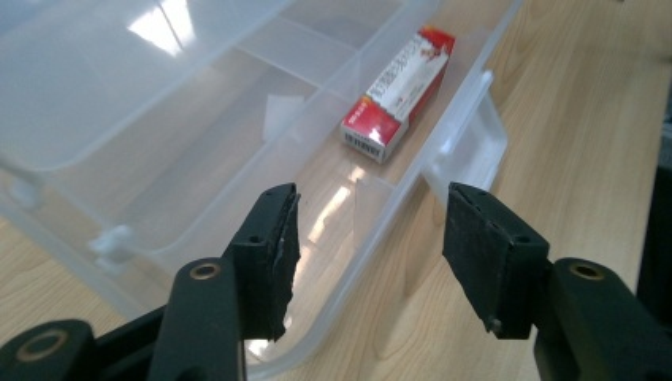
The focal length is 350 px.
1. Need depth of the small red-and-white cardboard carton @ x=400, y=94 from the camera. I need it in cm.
27.4 cm
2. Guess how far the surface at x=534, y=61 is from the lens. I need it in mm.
332 mm
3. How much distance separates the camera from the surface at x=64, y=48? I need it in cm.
34.4 cm
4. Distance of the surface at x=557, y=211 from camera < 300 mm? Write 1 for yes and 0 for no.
1
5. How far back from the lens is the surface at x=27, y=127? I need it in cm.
29.4 cm
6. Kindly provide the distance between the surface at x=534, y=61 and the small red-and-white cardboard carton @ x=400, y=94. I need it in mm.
161 mm
